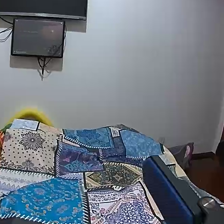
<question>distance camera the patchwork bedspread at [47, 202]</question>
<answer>50.1cm</answer>
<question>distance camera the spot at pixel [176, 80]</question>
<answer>199.7cm</answer>
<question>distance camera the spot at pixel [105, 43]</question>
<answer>168.7cm</answer>
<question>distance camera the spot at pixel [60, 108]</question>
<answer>170.0cm</answer>
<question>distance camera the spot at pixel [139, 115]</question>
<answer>194.9cm</answer>
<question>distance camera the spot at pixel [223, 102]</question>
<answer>230.1cm</answer>
